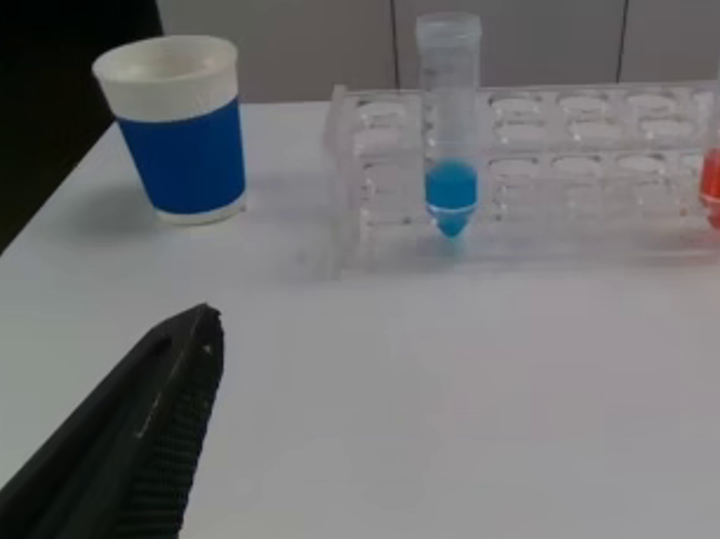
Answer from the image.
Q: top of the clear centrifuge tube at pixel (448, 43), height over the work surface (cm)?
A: 11.9 centimeters
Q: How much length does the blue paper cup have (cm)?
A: 10.8 centimeters
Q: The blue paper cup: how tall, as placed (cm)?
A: 9.3 centimeters
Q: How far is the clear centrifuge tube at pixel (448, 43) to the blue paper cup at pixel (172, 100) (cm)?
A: 15.4 centimeters
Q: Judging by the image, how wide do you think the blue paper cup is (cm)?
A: 6.3 centimeters
